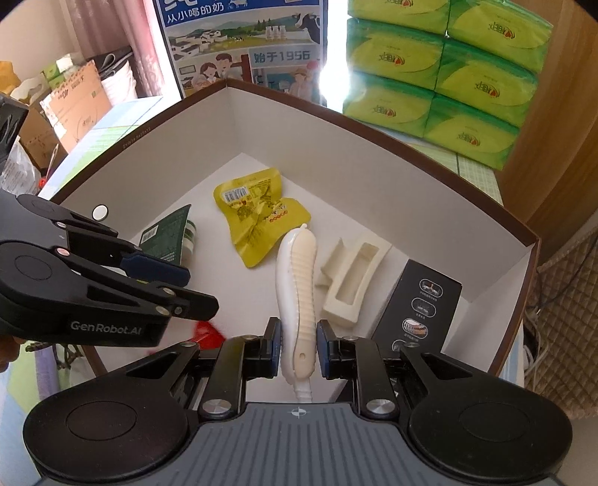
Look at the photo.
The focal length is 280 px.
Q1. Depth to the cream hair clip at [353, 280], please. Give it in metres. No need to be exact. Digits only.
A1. 0.23

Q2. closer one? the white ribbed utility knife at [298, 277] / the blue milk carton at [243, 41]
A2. white ribbed utility knife

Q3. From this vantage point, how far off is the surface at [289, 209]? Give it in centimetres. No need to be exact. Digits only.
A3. 28

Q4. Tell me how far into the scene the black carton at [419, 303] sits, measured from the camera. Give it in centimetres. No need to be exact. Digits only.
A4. 16

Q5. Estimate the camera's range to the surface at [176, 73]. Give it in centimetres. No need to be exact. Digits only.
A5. 31

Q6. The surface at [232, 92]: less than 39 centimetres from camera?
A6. Yes

